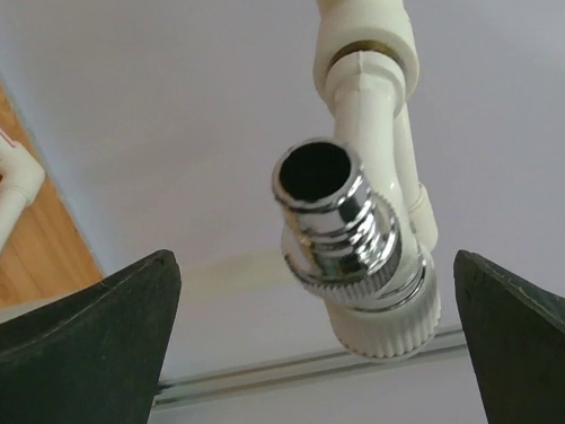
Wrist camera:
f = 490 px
More than 0.26 meters between the camera and the spot at <460, 266>? (Y/N) N.
Okay, the spot at <284, 60> versus the spot at <132, 190>: which one's closer to the camera? The spot at <284, 60>.
The spot at <554, 416> — depth? Approx. 0.088 meters.
Is the spot at <461, 273> in excess of 0.3 meters from the lens? (Y/N) N.
Camera-to-spot at <74, 49> range? Approx. 0.541 meters.
what is distance of the spot at <118, 178> to the camera Approx. 0.604 meters.
